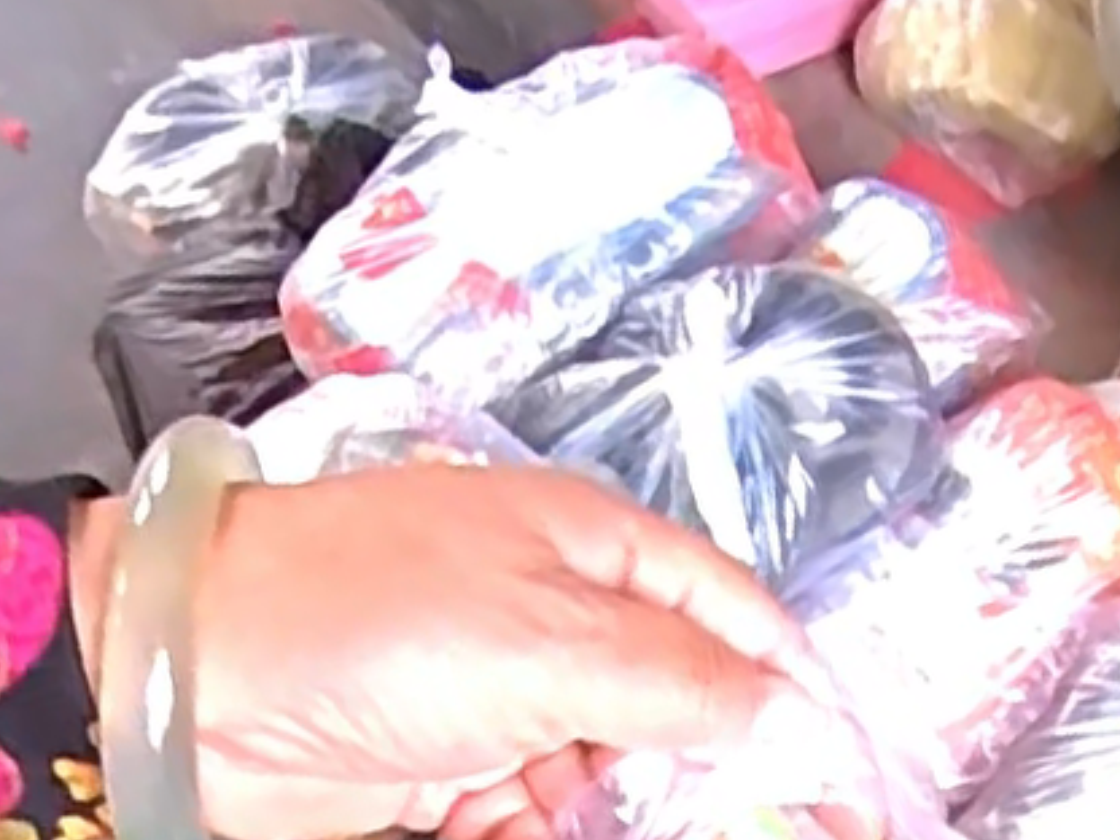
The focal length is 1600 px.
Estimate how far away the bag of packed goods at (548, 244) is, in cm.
57.3
